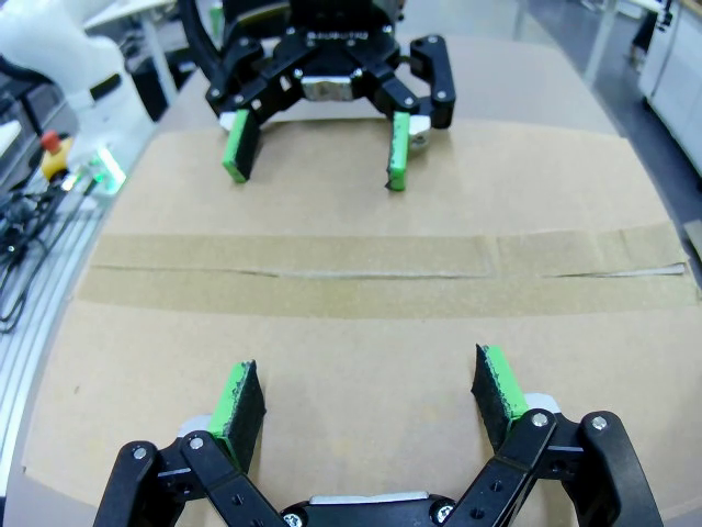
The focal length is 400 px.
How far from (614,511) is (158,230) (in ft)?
0.775

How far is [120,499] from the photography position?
0.071 metres

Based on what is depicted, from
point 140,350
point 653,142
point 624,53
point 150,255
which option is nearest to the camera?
point 140,350

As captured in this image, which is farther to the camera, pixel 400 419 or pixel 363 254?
pixel 363 254

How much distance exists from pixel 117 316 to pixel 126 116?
1.670 feet

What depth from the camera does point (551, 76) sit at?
0.490 metres

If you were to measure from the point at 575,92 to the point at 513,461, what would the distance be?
0.561 metres

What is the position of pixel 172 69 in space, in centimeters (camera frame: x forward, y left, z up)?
(151.5, 80.7, 92.1)

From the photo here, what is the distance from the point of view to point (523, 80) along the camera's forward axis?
47.8 cm

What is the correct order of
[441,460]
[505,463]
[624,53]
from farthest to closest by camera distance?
[624,53] > [441,460] > [505,463]

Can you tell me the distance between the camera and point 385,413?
143mm

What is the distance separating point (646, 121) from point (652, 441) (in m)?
2.541

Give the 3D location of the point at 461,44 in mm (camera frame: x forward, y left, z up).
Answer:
(551, -175, 367)

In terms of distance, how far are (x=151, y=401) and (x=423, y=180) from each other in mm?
179

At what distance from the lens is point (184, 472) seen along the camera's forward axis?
0.090 meters

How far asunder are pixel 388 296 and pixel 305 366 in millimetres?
47

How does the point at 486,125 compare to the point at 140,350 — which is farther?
the point at 486,125

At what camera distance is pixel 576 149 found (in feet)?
0.755

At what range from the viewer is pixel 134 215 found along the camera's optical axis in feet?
0.717

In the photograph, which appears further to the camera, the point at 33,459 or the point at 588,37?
the point at 588,37

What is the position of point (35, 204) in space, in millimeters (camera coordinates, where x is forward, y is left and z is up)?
(597, 615, 135)

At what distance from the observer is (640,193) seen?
20.1 cm

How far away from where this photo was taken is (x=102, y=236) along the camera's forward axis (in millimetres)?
211
